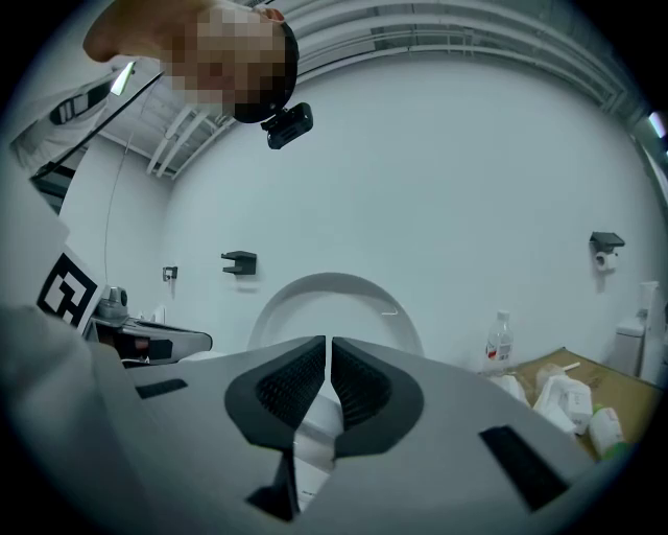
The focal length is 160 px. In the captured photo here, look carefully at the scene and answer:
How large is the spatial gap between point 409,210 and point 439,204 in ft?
0.354

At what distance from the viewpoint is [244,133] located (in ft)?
3.372

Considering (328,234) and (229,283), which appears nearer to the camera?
(328,234)

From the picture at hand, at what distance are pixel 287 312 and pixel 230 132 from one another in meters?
1.927

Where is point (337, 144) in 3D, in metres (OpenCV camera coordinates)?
(0.029, -0.554, 0.643)

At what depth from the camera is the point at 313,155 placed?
0.682m

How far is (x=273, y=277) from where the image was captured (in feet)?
2.130

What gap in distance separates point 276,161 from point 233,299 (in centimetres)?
79.2

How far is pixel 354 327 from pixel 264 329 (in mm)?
189

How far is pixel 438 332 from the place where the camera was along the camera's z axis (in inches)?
15.58

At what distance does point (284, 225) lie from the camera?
0.672 meters

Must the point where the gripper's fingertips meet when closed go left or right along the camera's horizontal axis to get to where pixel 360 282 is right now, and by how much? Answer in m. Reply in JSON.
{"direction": "right", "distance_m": 0.060}

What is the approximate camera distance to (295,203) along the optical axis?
26.32 inches

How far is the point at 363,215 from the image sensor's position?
545 millimetres

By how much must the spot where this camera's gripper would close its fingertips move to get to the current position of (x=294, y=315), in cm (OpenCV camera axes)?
(-7.0, 5.9, 21.2)

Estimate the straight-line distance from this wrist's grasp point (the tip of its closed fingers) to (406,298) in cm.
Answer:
42.3

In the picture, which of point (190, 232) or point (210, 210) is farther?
point (190, 232)

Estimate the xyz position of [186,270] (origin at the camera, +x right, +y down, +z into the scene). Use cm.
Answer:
(-118.5, 6.5, 101.6)

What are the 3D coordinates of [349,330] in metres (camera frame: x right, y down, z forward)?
(0.033, 0.128, 0.279)

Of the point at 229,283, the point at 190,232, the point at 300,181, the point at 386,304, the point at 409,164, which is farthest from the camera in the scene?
the point at 190,232

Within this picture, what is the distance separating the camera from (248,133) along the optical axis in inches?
39.23

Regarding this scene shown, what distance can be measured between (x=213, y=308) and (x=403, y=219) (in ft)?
3.539

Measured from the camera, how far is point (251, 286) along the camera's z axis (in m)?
0.694

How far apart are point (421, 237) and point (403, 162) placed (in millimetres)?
311

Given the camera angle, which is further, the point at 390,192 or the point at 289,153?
the point at 289,153

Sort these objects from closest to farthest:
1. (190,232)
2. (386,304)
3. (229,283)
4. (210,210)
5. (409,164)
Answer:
(386,304) → (409,164) → (229,283) → (210,210) → (190,232)

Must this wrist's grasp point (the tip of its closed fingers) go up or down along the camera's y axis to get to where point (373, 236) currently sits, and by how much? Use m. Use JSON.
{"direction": "up", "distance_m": 0.140}
